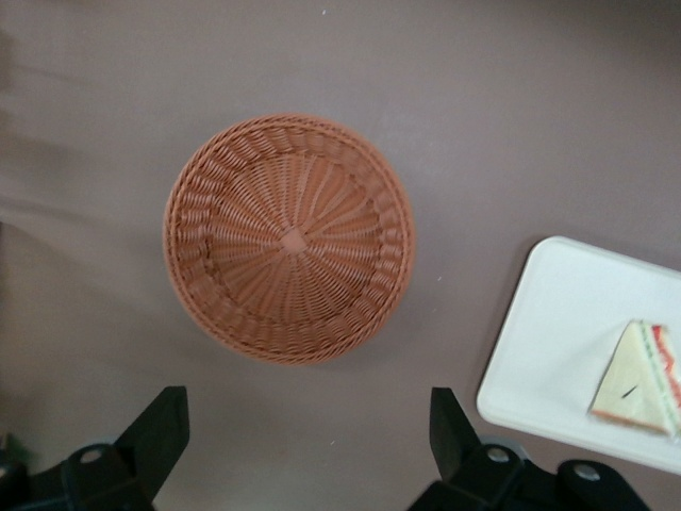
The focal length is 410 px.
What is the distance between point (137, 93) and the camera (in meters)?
0.505

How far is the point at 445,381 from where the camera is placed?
0.563 m

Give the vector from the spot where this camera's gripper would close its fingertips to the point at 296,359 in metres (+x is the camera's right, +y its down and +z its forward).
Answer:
(-0.045, 0.066, 0.334)

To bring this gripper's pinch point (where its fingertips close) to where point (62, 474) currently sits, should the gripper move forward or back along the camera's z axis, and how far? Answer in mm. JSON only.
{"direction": "back", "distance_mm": 64}

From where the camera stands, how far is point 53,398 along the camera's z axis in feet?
1.859

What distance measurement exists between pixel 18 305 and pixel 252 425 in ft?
1.152

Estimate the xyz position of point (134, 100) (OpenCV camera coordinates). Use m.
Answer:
(-0.258, -0.198, 0.506)

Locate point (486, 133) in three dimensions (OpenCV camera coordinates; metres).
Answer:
(0.179, -0.159, 0.513)

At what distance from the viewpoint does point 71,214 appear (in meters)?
0.528

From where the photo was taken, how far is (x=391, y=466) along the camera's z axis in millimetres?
583

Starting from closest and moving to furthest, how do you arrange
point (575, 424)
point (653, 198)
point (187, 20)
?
point (187, 20) → point (653, 198) → point (575, 424)

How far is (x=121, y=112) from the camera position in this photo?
1.668 ft

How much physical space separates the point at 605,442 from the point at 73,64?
0.858 metres

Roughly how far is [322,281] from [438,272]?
0.152 m

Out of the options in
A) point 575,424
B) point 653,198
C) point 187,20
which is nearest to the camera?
point 187,20

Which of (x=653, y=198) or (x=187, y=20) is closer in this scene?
(x=187, y=20)

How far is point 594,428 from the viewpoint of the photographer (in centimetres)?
57.2

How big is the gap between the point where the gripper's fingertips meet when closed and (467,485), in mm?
83

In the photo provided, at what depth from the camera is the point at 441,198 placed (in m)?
0.525

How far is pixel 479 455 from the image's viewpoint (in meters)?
0.105

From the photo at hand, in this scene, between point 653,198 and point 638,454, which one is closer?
point 653,198

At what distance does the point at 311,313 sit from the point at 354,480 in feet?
0.845

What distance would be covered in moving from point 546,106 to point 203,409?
1.964ft

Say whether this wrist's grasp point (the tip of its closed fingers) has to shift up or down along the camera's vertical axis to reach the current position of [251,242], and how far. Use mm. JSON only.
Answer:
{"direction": "up", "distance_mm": 76}

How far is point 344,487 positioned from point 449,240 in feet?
1.246

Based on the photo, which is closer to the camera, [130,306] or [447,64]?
[447,64]

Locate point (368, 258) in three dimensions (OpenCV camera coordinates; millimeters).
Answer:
(32, -4, 524)
